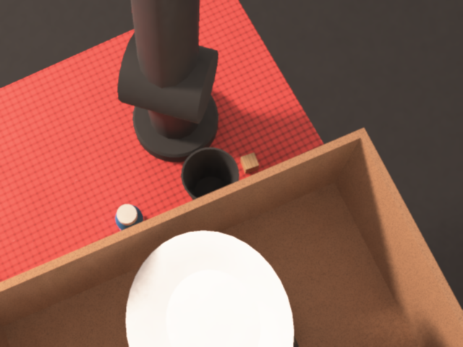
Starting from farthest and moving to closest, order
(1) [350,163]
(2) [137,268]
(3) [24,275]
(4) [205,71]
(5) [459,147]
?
(5) [459,147] → (2) [137,268] → (1) [350,163] → (4) [205,71] → (3) [24,275]

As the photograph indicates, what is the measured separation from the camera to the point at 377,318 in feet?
3.500

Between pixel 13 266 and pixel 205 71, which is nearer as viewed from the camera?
pixel 205 71

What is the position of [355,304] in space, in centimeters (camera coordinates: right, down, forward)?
(19.7, 20.8, 107.2)

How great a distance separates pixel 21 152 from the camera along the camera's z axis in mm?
1139

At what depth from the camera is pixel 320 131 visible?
2.104 metres

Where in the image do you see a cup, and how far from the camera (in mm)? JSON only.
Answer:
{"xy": [208, 171], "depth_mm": 1110}

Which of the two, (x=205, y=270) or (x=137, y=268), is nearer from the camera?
(x=205, y=270)

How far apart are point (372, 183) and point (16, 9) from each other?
164.1 cm

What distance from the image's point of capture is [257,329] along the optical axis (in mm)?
849

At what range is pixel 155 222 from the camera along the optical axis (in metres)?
0.884

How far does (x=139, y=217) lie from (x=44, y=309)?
211 millimetres

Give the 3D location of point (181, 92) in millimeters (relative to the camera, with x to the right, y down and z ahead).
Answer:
(-69, -111, 931)

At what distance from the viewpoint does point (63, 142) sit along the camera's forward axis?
1.146 m

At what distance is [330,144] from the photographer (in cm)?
92.0

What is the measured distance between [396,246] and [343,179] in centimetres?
15.4

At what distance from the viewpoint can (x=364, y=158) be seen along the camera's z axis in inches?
37.04

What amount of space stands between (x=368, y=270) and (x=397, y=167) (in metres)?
1.042
